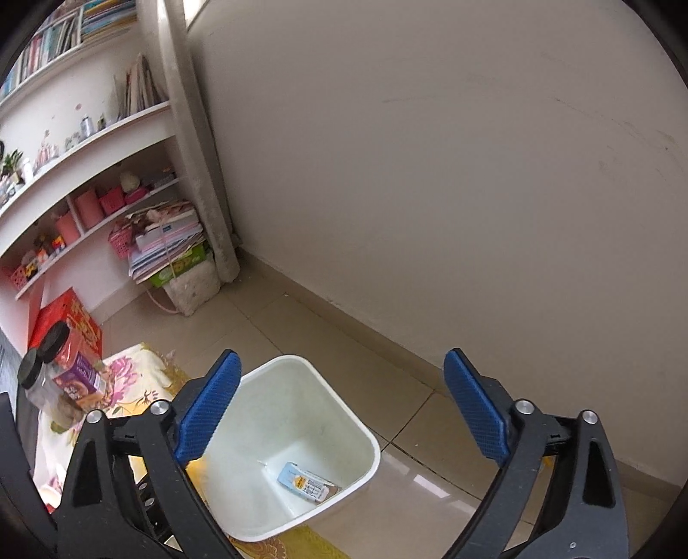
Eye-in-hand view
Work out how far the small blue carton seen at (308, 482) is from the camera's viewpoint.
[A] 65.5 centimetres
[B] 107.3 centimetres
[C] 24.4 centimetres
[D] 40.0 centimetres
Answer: [D]
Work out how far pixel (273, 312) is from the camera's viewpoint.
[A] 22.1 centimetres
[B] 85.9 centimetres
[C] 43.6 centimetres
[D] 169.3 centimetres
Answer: [B]
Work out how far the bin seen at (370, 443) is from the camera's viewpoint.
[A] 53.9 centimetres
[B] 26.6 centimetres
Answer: [B]
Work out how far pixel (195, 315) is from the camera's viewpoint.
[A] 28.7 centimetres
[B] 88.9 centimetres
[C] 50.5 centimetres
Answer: [B]
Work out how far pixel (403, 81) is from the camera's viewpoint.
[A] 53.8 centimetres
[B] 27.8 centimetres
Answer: [B]
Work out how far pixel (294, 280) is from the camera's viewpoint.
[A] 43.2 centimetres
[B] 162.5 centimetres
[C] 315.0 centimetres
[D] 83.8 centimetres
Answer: [D]
